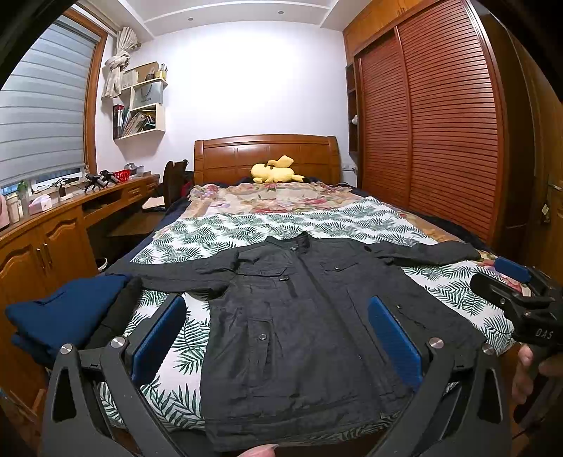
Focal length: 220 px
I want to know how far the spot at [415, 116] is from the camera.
94.5 centimetres from the camera.
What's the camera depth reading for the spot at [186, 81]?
Looks like 165.3 centimetres.
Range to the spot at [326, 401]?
It's 22.0 centimetres away.
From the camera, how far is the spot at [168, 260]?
65.3 centimetres, roughly.
